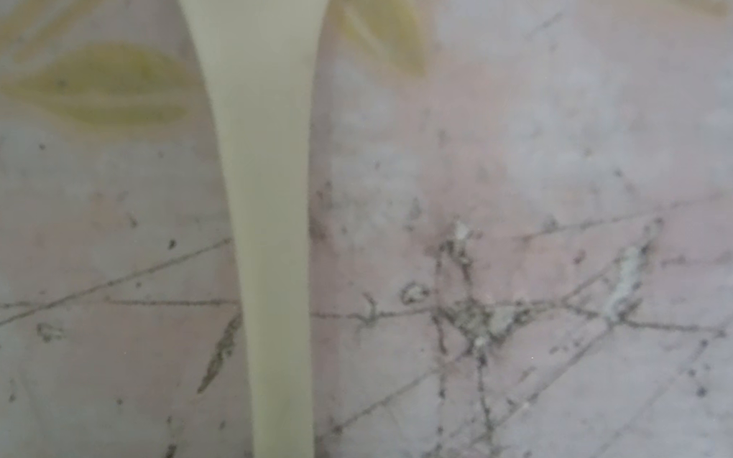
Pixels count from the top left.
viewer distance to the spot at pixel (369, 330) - 9 centimeters
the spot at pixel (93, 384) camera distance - 8 centimeters
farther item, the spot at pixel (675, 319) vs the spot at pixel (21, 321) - the spot at pixel (675, 319)
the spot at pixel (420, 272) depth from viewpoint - 9 centimeters
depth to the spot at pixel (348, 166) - 8 centimeters
